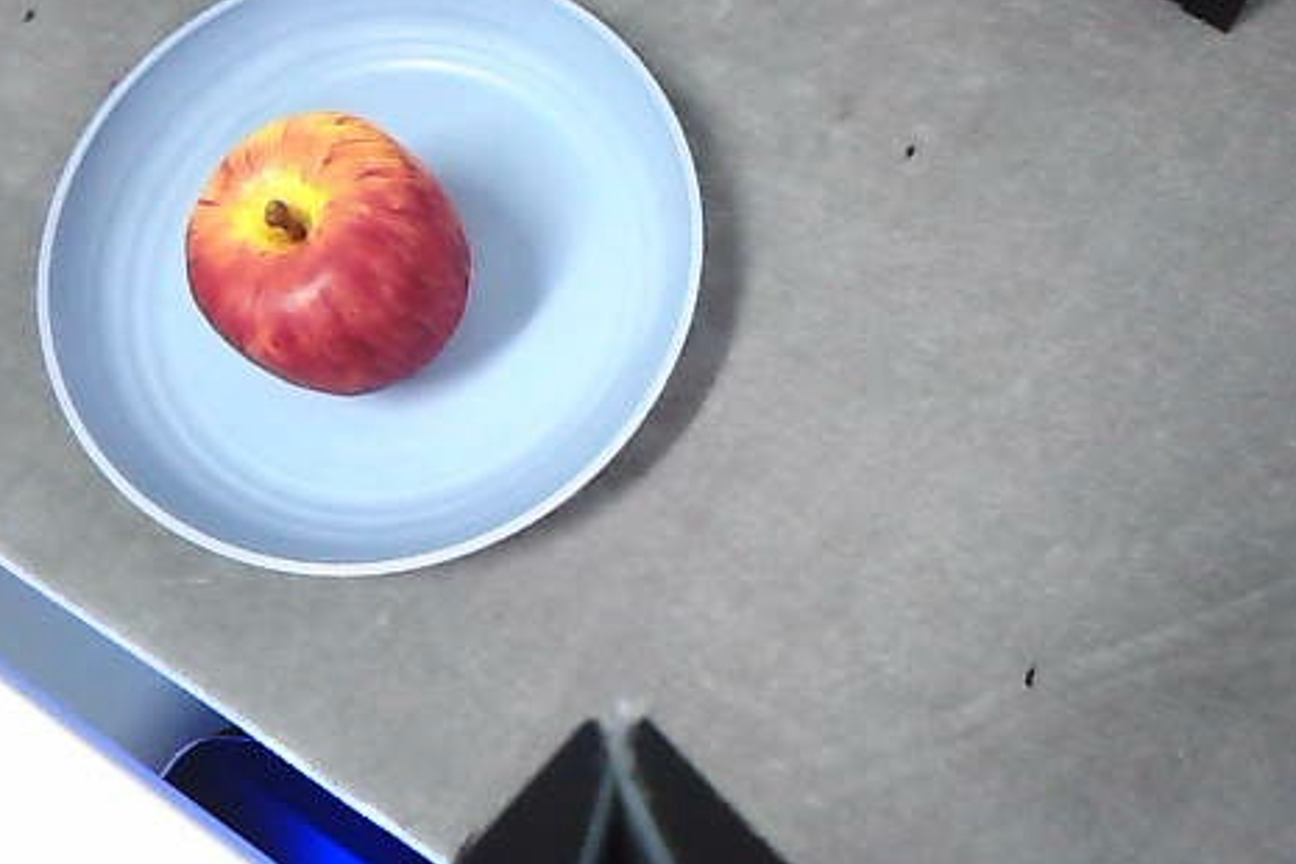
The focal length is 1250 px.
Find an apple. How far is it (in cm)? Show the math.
Location: (324, 241)
Endpoints: (227, 154), (430, 357)
Size in the image = sqrt((430 - 227)**2 + (357 - 154)**2) = 287 px
Actual size ~ 7.5 cm
Distance from the camera = focal length * actual size / size in the image = 1250 * 7.5 / 287 = 32.7 cm
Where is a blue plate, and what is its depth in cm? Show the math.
Location: (553, 137)
Endpoints: (40, 264), (698, 264)
Size in the image = 698 - 40 = 658 px
Actual size ~ 19.3 cm
Distance from the camera = focal length * actual size / size in the image = 1250 * 19.3 / 658 = 36.7 cm
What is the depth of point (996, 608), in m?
0.350
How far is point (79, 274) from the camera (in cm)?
37.6
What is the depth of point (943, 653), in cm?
34.8
